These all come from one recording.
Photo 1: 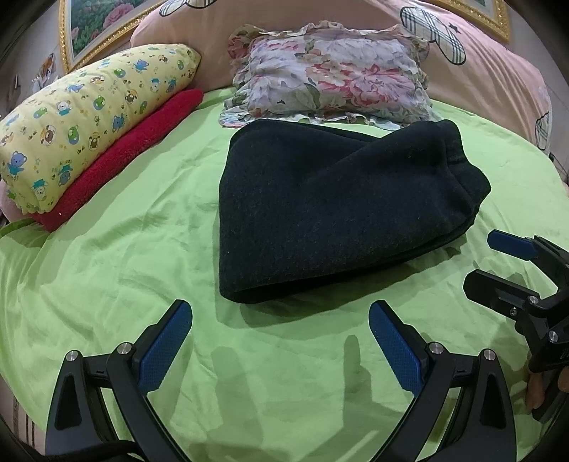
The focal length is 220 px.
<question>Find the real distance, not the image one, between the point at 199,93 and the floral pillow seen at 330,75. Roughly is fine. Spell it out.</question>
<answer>Thirty-two centimetres</answer>
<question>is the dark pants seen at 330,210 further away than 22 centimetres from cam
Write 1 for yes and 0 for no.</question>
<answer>0</answer>
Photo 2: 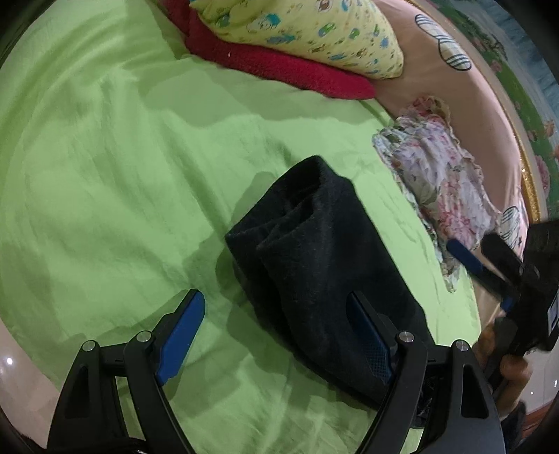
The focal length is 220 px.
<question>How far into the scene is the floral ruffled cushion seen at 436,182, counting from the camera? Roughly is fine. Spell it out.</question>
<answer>Thirty-eight centimetres</answer>
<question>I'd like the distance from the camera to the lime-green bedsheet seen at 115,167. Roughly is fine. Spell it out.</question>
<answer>Ten centimetres</answer>
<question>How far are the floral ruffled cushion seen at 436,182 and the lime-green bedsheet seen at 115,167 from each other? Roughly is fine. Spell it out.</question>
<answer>Fifty-five centimetres</answer>
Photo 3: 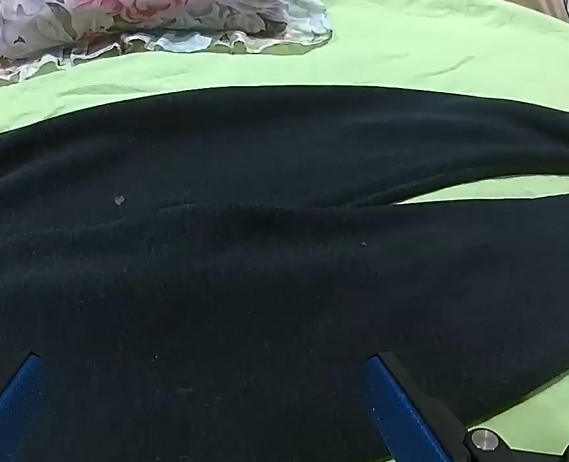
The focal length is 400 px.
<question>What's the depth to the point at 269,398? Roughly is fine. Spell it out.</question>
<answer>Seventeen centimetres</answer>
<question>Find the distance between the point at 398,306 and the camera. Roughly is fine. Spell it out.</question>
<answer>Twenty centimetres</answer>
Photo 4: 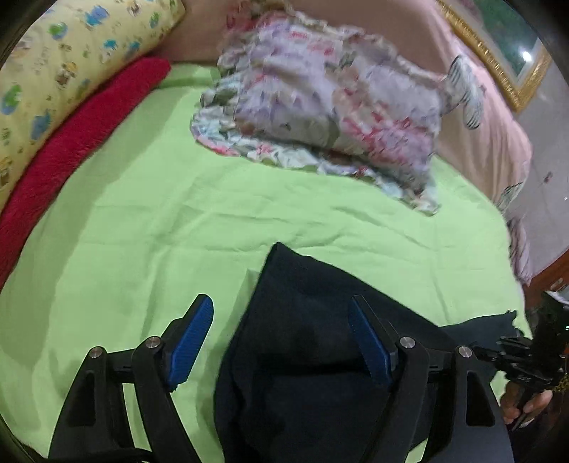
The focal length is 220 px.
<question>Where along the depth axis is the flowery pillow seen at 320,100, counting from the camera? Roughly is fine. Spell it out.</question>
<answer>Twenty-five centimetres</answer>
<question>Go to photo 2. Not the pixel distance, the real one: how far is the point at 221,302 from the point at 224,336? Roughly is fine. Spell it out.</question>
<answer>Two centimetres</answer>
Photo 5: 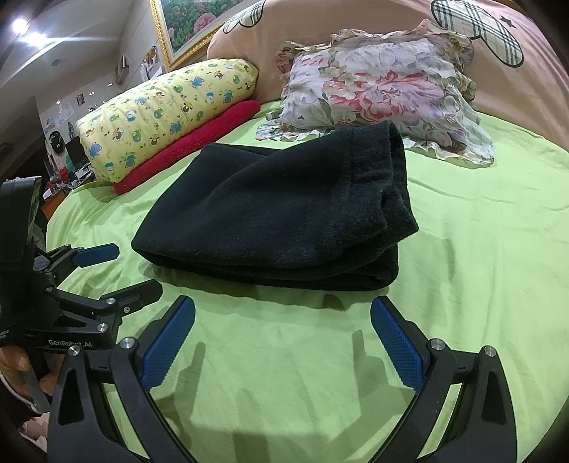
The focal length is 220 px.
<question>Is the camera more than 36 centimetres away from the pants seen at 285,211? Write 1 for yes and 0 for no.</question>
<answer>0</answer>
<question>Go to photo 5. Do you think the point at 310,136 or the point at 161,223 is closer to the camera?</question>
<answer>The point at 161,223</answer>
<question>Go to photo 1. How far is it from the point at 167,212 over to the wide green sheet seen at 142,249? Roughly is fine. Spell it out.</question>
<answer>Five centimetres</answer>
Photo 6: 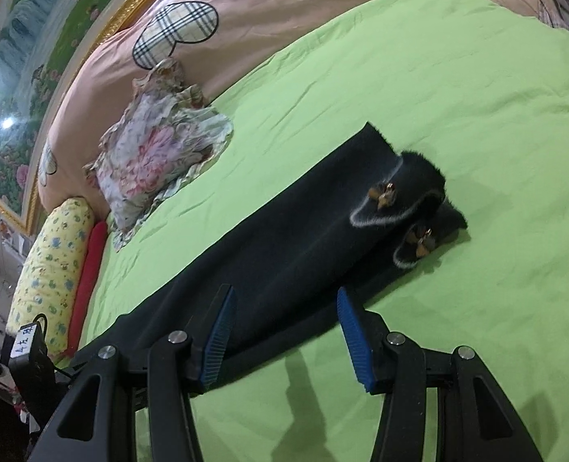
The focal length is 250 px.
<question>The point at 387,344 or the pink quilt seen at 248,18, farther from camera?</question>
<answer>The pink quilt seen at 248,18</answer>
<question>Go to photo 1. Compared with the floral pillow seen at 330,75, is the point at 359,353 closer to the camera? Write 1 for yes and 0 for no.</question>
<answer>1</answer>
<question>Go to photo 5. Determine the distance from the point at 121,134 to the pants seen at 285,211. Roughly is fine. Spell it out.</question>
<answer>Forty-six centimetres</answer>
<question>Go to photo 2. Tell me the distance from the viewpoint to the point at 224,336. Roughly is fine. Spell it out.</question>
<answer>Eleven centimetres</answer>
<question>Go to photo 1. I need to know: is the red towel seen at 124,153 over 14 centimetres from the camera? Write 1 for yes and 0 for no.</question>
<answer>1</answer>
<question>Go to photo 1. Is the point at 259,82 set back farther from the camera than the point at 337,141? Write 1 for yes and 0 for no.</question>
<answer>1</answer>
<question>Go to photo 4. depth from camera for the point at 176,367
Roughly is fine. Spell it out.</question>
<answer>Six centimetres</answer>
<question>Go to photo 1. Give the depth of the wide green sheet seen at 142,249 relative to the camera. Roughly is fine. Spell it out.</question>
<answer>Eighteen centimetres</answer>
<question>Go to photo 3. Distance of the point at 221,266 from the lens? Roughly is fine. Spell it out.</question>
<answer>Twenty centimetres</answer>
